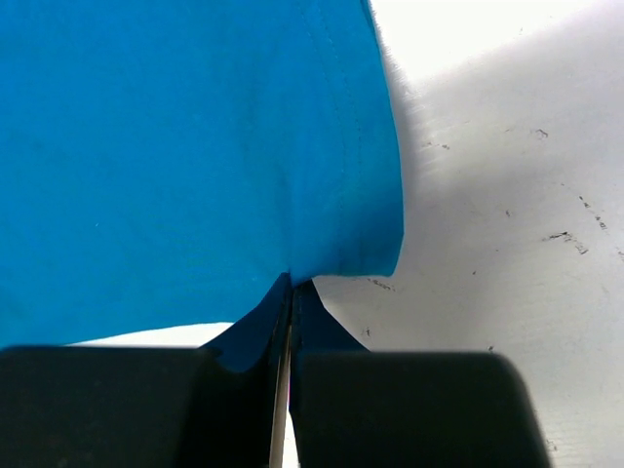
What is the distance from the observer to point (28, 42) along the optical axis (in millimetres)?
144

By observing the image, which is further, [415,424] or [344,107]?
[344,107]

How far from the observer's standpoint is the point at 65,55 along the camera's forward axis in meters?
0.14

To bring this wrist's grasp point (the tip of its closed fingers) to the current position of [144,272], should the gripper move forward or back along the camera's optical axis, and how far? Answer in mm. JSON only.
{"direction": "forward", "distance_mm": 37}

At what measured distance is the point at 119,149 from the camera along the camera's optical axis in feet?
0.52

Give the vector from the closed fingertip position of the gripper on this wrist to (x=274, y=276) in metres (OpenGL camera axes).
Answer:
(-0.010, 0.001, -0.019)

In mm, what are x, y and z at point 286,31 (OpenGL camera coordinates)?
(-8, 67, -122)

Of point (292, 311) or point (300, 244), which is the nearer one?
point (292, 311)

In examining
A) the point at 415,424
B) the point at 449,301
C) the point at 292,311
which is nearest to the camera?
the point at 415,424

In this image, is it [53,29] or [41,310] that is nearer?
[53,29]

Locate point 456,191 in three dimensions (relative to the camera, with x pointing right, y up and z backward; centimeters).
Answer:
(5.0, 1.7, -13.3)

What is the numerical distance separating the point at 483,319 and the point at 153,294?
0.15m

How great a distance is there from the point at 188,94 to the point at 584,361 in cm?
18.4

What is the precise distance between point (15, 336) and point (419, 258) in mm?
250

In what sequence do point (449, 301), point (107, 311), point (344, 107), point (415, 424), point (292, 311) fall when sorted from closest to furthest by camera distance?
point (415, 424)
point (292, 311)
point (344, 107)
point (449, 301)
point (107, 311)

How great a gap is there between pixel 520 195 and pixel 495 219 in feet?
0.04

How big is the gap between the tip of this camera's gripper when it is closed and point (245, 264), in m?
0.03

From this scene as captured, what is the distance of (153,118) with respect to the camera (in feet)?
0.48

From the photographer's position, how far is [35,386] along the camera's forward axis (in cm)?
3.2

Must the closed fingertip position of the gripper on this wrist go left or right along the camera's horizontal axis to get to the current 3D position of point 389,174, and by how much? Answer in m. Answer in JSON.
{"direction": "right", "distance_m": 0.033}

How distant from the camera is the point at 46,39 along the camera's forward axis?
0.467ft

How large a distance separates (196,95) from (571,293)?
15.6 cm

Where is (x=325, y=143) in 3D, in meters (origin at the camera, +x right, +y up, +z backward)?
(0.005, 0.034, -0.135)

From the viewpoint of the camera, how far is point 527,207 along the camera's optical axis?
129 millimetres

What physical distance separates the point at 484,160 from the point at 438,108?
0.02m

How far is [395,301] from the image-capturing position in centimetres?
15.8

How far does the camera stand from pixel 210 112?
14.1cm
